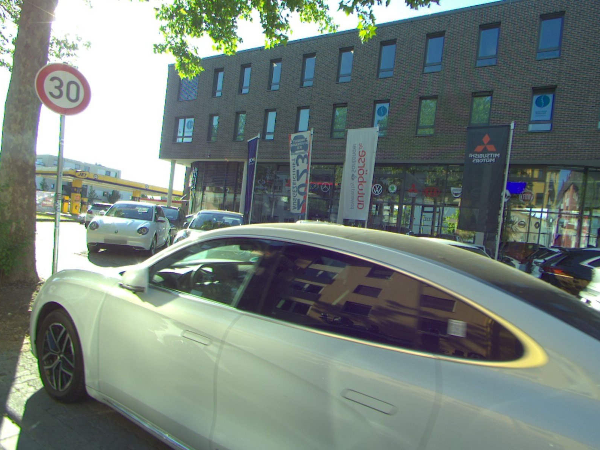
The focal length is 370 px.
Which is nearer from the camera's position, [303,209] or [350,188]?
[350,188]

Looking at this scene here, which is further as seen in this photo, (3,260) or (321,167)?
(321,167)

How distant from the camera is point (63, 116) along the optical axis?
14.7 ft

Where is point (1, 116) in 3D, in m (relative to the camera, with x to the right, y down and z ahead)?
(-3.97, -1.38, 4.86)

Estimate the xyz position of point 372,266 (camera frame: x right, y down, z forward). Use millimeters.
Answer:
(336, 183, 1712)

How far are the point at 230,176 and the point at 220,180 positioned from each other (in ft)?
3.08

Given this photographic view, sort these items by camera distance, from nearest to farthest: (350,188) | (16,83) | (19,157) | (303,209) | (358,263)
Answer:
(358,263), (16,83), (19,157), (350,188), (303,209)

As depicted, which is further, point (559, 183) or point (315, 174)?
point (315, 174)

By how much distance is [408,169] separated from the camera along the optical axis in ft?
78.0

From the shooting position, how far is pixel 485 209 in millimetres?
14201

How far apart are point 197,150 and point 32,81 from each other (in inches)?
958

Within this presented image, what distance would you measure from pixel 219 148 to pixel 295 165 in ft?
32.1

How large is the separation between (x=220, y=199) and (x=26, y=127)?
23.5 meters

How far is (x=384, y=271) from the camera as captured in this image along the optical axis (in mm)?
1687

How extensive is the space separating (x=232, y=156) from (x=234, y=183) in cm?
189

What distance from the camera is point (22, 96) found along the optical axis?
16.0 feet

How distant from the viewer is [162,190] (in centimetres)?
5253

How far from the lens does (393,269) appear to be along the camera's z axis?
1.66m

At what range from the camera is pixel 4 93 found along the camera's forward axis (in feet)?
15.6

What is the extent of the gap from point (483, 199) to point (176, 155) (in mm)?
22312

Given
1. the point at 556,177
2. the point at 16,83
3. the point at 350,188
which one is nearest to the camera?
the point at 16,83

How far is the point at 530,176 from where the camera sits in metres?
20.3

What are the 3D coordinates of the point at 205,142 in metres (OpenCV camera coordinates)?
(-6.96, -5.84, 27.21)
